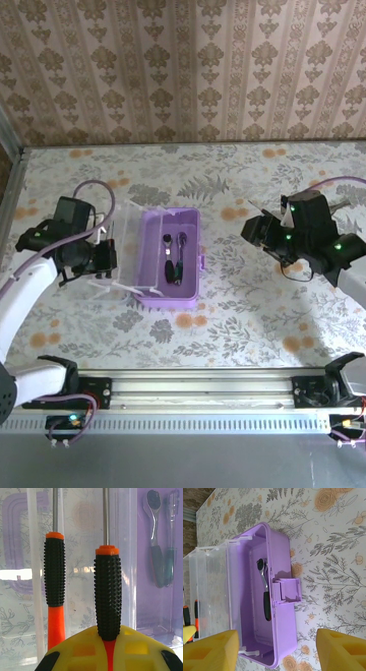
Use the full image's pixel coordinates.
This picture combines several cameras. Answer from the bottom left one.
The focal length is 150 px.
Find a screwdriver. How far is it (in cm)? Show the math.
Pixel: (107, 594)
Opposite edges: (94, 579), (121, 578)
Span in the image = √((121 − 94)² + (579 − 578)²) = 27 px
True span ≈ 1.4 cm
Depth = focal length × true span / span in the image = 150 × 1.4 / 27 = 7.8 cm
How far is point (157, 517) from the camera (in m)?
0.236
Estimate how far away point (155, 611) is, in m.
0.261
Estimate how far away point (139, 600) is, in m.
0.248
